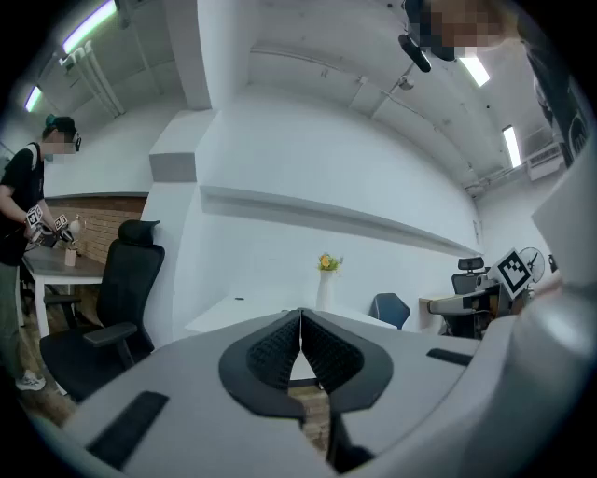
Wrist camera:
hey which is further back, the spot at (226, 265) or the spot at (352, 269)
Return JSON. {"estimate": "spot at (352, 269)"}
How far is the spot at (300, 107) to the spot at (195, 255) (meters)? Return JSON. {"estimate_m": 1.811}
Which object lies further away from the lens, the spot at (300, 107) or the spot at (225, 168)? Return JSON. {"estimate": "spot at (300, 107)"}
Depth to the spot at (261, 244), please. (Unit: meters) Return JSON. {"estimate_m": 1.038}
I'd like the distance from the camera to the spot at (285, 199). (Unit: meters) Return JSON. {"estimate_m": 1.028}
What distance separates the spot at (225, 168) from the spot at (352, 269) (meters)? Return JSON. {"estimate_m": 1.307}
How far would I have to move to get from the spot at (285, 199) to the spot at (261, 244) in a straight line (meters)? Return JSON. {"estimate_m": 0.383}
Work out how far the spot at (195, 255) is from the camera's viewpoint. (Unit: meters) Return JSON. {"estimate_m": 0.907}
